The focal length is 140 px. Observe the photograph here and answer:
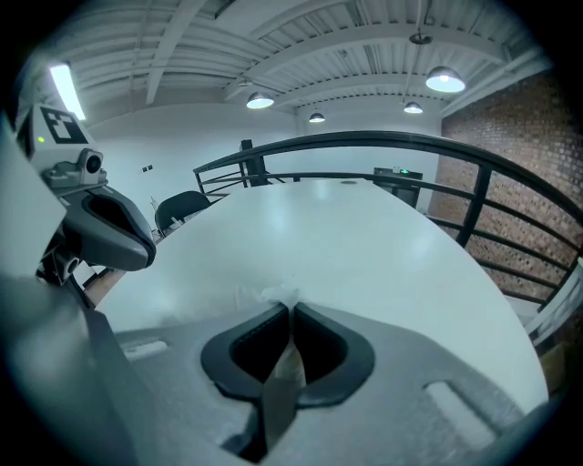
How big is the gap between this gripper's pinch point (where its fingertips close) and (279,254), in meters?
0.089

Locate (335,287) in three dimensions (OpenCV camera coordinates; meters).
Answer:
(0.045, 0.055, 0.135)

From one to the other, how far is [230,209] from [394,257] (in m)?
0.411

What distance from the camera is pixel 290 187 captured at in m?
0.533

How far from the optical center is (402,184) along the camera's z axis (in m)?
0.570

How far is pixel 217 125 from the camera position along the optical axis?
8.889 feet

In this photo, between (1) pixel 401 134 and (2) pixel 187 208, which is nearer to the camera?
(1) pixel 401 134

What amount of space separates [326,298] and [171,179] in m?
3.738

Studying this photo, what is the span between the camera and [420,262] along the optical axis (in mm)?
138

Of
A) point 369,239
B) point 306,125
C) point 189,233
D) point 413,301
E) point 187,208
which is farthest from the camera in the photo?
point 306,125

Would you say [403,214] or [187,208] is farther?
[187,208]

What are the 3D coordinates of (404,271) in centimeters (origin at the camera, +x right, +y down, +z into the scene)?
(13.2, 4.4, 13.3)

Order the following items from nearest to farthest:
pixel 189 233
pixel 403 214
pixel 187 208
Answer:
pixel 403 214, pixel 189 233, pixel 187 208

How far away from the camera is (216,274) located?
6.58 inches

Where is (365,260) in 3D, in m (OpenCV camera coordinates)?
(0.092, 0.033, 0.160)

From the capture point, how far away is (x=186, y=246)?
0.238m

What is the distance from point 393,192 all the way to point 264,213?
21.647 ft

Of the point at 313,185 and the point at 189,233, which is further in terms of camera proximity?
the point at 313,185

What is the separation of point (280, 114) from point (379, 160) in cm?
402.2

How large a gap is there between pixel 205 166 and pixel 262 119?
3528mm

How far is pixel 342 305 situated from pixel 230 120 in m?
4.546

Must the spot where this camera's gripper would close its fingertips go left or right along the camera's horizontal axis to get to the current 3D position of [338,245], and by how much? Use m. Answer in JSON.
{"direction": "right", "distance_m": 0.073}

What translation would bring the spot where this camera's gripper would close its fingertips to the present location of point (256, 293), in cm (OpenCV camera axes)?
(-3.1, 0.9, 3.0)

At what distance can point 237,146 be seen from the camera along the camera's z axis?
3352 mm

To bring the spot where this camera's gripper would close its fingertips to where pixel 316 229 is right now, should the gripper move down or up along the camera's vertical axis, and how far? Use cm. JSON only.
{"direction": "up", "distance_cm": 6.1}

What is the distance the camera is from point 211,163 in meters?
1.378

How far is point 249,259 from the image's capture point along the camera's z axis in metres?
0.188
